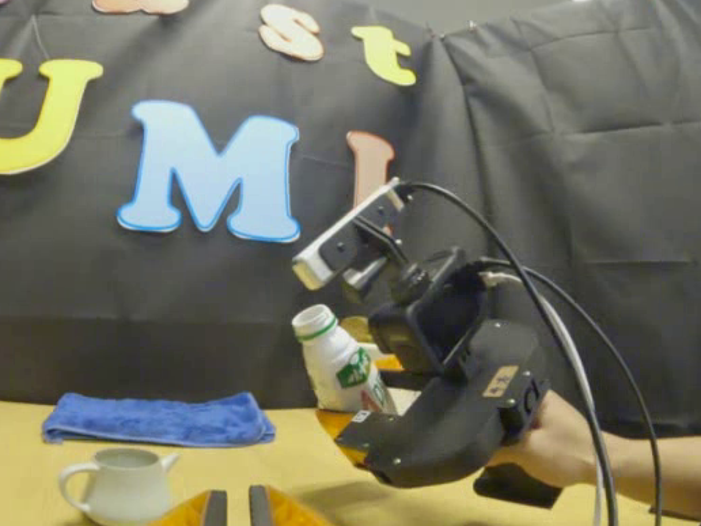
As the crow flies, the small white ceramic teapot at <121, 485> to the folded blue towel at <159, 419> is 30.9 cm.
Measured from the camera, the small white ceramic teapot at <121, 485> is 28.7 cm away.
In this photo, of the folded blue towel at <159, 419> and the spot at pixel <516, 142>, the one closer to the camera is the folded blue towel at <159, 419>.
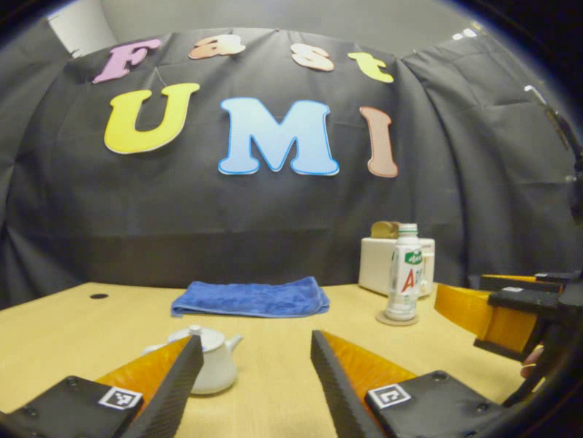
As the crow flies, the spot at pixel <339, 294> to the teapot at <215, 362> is 49.8 cm.
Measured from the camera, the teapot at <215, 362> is 19.4 cm away.
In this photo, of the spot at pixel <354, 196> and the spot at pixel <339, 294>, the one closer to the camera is the spot at pixel <339, 294>.
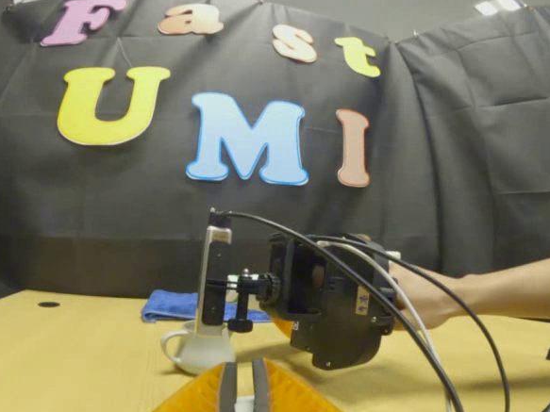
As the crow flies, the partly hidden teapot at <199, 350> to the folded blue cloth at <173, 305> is 29.5 cm.
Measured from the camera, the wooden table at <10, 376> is 21.6 cm away.
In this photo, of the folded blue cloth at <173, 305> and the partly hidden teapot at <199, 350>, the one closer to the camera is the partly hidden teapot.
